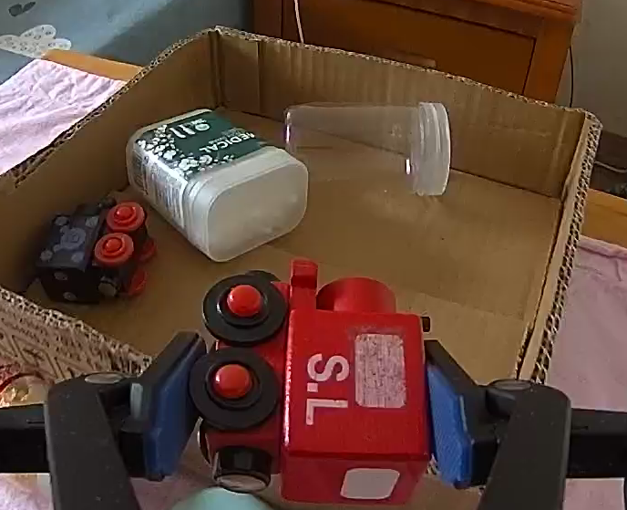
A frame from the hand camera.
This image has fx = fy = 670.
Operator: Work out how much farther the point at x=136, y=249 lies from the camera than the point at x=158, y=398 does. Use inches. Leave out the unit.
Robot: 8
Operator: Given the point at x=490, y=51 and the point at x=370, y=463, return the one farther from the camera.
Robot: point at x=490, y=51
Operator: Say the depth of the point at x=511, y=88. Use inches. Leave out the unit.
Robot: 36
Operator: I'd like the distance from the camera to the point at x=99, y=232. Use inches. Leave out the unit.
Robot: 13
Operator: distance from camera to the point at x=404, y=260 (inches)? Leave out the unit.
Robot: 14
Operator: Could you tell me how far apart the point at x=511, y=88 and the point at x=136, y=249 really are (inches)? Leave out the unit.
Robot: 29
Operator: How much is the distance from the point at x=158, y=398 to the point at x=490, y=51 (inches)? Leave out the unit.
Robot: 35
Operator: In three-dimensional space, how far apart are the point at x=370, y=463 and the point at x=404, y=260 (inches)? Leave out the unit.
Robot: 10
